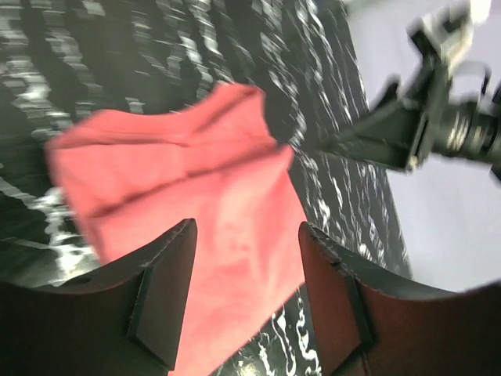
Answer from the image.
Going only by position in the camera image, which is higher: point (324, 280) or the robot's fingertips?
The robot's fingertips

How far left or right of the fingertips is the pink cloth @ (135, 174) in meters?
Left 0.103 m

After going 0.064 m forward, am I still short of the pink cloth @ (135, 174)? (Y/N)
Y

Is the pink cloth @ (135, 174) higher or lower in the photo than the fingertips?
Higher

